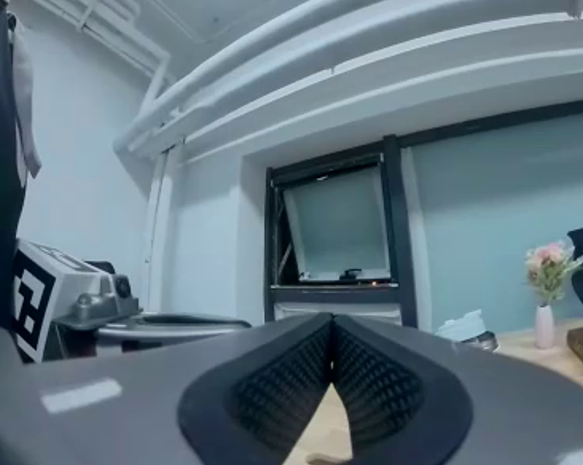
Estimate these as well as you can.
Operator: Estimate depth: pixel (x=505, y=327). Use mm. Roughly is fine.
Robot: 896mm
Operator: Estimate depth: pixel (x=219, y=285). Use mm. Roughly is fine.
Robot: 1530mm
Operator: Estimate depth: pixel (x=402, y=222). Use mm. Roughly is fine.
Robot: 1179mm
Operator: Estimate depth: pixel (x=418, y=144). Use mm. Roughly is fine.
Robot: 1229mm
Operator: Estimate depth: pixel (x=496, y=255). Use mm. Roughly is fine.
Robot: 961mm
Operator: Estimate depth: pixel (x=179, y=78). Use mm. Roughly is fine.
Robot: 2029mm
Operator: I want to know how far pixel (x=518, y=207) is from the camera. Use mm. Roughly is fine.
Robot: 900mm
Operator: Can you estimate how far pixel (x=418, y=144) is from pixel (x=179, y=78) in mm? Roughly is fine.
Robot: 2282mm
